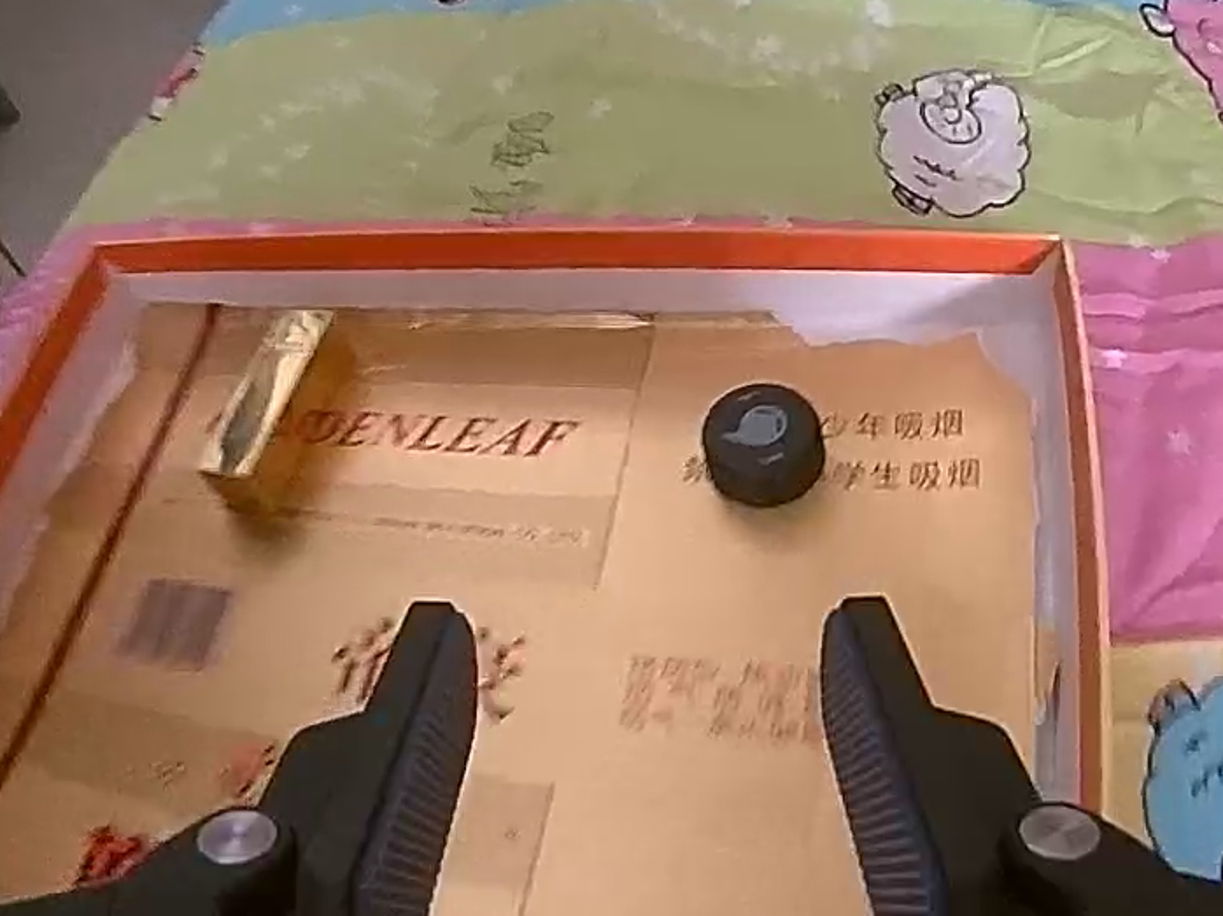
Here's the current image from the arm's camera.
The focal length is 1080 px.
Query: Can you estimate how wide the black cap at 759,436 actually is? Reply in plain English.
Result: About 29 mm across.
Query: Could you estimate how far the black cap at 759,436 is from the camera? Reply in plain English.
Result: Roughly 256 mm from the viewpoint.
